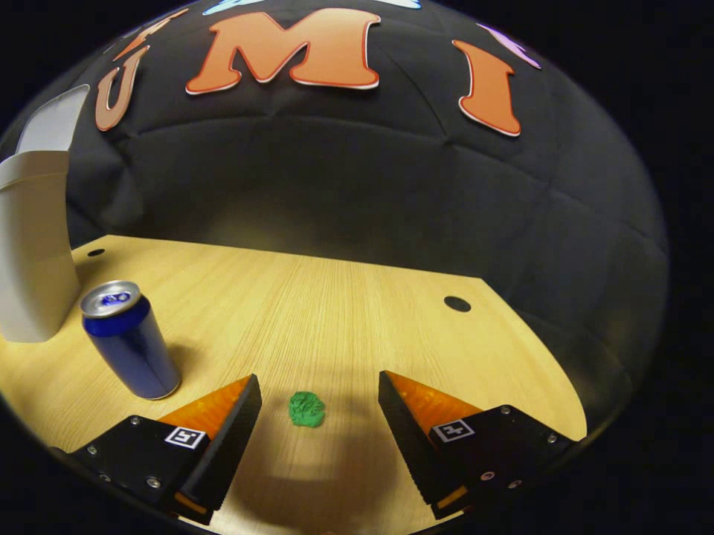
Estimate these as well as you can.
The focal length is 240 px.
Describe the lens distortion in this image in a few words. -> Strong fisheye curvature, dark corners
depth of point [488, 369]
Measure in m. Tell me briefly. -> Point [488, 369] is at a depth of 0.248 metres.
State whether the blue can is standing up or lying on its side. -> The blue can is standing upright.
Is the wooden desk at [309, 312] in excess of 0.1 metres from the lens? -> Yes.
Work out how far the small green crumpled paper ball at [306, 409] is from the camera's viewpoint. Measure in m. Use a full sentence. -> The range from the camera to the small green crumpled paper ball at [306, 409] is 0.152 metres.
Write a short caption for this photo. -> Gripper over a wooden tabletop
